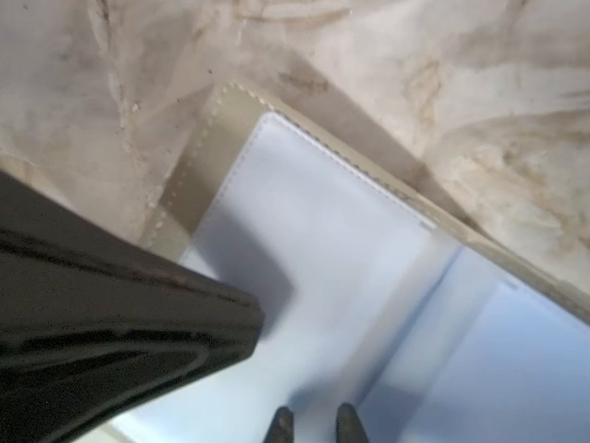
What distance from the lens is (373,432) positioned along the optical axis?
9.5 centimetres

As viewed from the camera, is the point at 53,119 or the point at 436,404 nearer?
the point at 436,404

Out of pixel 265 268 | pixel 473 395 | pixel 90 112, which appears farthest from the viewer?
pixel 90 112

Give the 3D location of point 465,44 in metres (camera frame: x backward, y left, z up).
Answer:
(-0.102, -0.051, 0.049)

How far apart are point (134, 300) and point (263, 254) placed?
0.157 feet

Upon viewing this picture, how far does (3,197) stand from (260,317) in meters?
0.054

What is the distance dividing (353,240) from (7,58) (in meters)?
0.182

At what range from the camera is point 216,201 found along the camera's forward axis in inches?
4.82

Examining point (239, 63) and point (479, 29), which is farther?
point (239, 63)

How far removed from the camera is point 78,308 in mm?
60

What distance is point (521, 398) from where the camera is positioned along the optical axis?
0.085 meters

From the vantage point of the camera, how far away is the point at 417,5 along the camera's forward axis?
10.7 centimetres

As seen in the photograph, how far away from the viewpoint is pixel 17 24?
0.172m

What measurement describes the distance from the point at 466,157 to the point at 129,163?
0.122 m

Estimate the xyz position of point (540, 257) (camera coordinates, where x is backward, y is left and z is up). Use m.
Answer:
(-0.092, -0.066, -0.009)

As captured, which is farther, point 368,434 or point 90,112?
point 90,112

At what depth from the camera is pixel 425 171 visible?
104mm

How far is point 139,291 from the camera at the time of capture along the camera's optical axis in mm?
69

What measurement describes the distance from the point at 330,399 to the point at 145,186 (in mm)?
98

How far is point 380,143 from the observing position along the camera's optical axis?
109 millimetres

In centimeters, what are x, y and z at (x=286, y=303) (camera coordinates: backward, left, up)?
(-10.5, 0.2, -2.3)

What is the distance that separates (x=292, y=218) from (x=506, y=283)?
0.201 ft

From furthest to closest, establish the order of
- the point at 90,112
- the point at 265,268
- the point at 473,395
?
1. the point at 90,112
2. the point at 265,268
3. the point at 473,395
